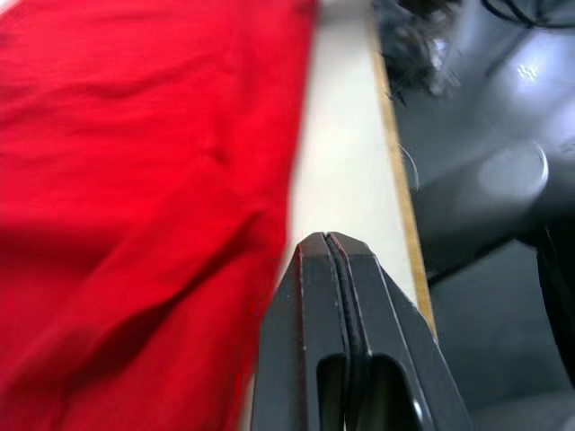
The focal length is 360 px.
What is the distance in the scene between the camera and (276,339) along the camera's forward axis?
0.059 meters

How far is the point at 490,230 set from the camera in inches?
14.23

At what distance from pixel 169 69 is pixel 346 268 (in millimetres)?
212

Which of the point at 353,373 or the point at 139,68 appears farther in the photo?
the point at 139,68

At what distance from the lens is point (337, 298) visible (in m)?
0.066

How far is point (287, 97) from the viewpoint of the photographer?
0.690 ft

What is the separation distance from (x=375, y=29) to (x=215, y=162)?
0.607ft

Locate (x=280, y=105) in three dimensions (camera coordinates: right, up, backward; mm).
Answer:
(-4, 64, -206)

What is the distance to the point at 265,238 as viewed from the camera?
13.9 centimetres

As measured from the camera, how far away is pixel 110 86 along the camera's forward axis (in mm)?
223

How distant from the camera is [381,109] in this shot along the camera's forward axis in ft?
0.721

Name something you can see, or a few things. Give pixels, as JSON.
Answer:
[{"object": "cloth", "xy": [135, 225]}]

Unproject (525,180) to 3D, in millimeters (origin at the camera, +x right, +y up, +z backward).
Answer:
(225, 32, -331)

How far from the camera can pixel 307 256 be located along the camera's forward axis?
7.5 cm

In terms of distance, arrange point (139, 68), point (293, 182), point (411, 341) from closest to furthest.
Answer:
point (411, 341) → point (293, 182) → point (139, 68)

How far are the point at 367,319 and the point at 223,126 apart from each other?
152 mm

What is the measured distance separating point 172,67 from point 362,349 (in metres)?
0.229

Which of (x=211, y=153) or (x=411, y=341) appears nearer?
(x=411, y=341)
